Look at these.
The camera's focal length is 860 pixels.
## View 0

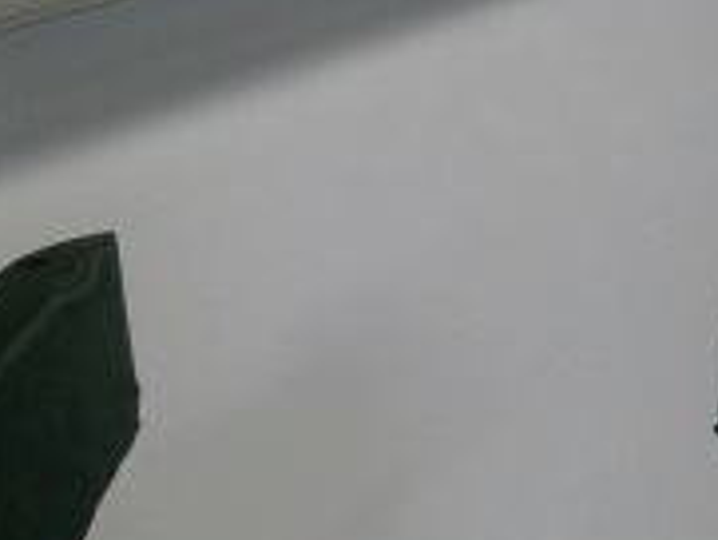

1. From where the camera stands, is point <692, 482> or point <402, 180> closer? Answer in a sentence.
Of the two, point <692, 482> and point <402, 180>, the one nearest the camera is point <692, 482>.
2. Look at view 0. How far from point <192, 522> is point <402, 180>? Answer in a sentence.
The vector from point <402, 180> to point <192, 522> has a length of 114 millimeters.
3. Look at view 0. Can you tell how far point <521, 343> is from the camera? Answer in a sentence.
In camera coordinates, point <521, 343> has a depth of 221 millimeters.
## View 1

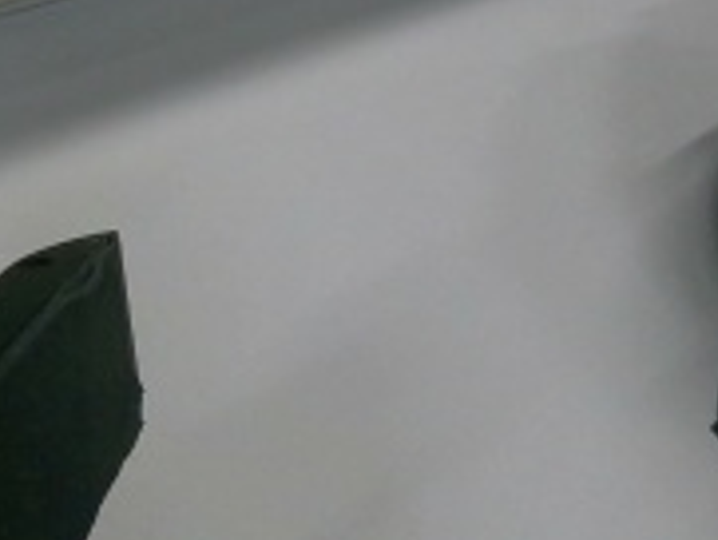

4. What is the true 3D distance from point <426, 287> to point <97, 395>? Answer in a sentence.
In the real scene, point <426, 287> and point <97, 395> are separated by 129 millimeters, point to point.
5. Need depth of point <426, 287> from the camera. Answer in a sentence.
Looking through the camera, point <426, 287> is about 216 millimeters away.
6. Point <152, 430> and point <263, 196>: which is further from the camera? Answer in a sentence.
Comparing point <152, 430> with point <263, 196>, the object at greater depth is point <263, 196>.
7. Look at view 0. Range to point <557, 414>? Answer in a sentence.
Looking through the camera, point <557, 414> is about 211 millimeters away.
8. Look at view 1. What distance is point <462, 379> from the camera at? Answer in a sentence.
Point <462, 379> has a depth from the camera of 203 millimeters.
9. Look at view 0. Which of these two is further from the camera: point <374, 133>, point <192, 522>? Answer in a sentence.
Of point <374, 133> and point <192, 522>, the one with the larger depth is point <374, 133>.
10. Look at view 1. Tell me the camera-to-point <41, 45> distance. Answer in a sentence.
Looking through the camera, point <41, 45> is about 234 millimeters away.
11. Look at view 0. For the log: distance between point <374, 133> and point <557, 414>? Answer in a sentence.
Point <557, 414> lies at a distance from point <374, 133> of about 98 millimeters.
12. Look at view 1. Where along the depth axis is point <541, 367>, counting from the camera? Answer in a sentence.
Point <541, 367> is at a depth of 210 millimeters.
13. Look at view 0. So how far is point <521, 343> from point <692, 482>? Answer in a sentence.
The distance separating point <521, 343> and point <692, 482> is roughly 54 millimeters.
